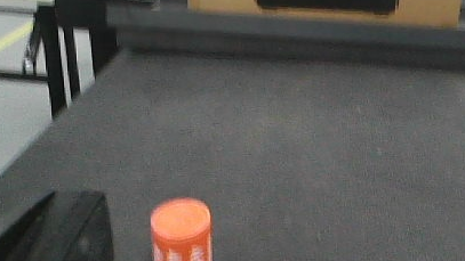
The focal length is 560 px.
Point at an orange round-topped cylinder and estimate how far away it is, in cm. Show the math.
Pixel: (179, 221)
Opposite edges: (153, 257), (211, 255)
Span in pixels = √((211 - 153)² + (257 - 255)²) = 58 px
Real span ≈ 4.5 cm
Depth = focal length · real span / span in pixels = 560 · 4.5 / 58 = 43.4 cm
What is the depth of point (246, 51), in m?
0.98
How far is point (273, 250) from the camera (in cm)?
54.0
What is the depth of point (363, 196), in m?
0.62
